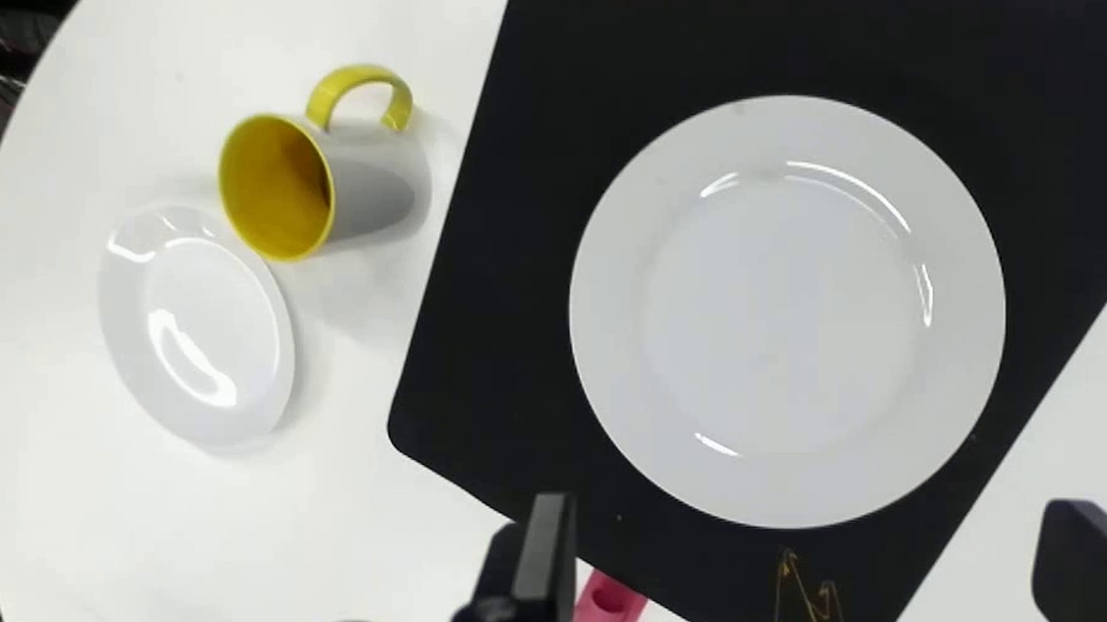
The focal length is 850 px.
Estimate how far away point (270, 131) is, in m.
0.483
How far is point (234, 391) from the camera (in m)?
0.661
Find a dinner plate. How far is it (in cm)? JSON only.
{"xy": [786, 312], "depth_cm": 48.1}
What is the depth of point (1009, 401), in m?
0.462
